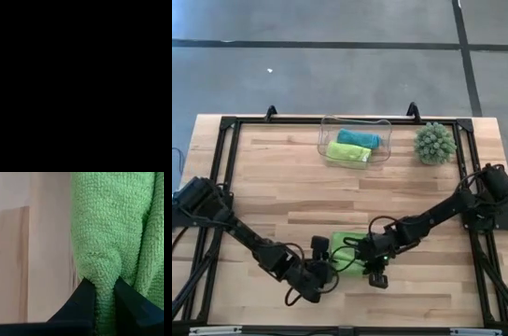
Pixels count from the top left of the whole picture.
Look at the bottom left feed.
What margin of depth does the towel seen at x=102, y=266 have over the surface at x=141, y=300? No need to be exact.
3 cm
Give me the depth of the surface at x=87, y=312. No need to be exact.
7 cm
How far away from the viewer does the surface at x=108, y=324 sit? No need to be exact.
9 cm
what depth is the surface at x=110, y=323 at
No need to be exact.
9 cm
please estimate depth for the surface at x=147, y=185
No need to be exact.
11 cm
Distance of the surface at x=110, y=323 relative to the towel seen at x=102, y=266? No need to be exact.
3 cm
